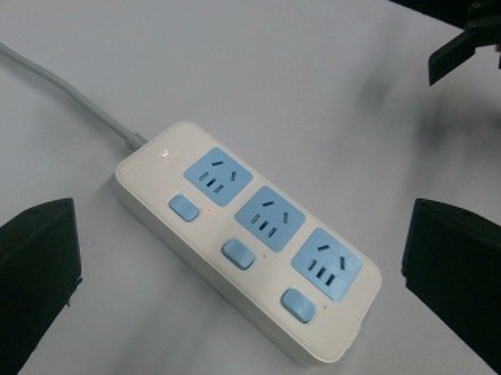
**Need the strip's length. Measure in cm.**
About 16.7 centimeters

